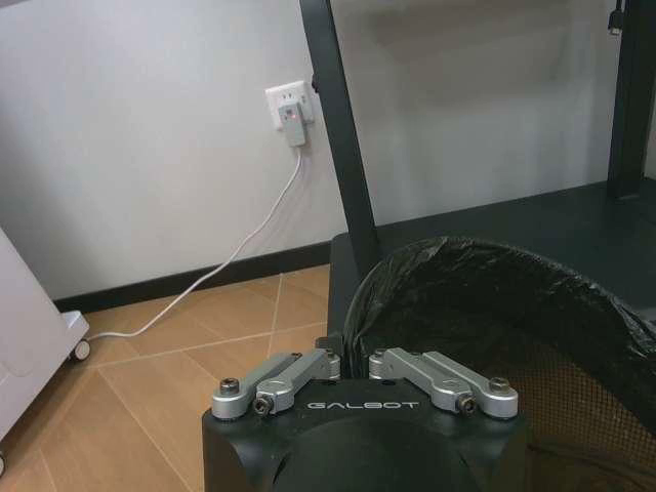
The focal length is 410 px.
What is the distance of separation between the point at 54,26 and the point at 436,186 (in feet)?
2.771

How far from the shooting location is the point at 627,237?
0.693m

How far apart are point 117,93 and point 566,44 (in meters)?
0.918

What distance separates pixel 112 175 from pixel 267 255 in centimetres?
40.1

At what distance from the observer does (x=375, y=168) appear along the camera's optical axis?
2.996ft

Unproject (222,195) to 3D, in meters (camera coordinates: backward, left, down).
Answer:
(-0.942, 0.249, -0.135)

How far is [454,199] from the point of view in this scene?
950 millimetres

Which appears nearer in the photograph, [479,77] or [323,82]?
[323,82]

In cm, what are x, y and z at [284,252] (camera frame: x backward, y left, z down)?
(-101.3, 11.2, 0.0)

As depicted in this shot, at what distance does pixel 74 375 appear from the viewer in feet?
2.833

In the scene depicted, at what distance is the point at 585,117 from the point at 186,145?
34.34 inches

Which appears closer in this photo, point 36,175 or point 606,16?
point 606,16

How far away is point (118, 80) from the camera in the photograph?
0.816 metres

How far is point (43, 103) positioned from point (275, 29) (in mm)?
513

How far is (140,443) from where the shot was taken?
66.4 cm

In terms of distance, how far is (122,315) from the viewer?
40.92 inches

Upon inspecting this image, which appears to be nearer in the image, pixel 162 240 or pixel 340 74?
pixel 340 74

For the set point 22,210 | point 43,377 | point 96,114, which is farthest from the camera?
point 22,210

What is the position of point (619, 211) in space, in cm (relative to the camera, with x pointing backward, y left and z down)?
(-76.5, -55.9, -7.9)

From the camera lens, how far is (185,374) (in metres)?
0.788

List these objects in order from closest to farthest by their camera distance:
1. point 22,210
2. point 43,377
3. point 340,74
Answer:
point 340,74 < point 43,377 < point 22,210

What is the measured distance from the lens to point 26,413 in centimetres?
79.2

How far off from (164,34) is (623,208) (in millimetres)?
953
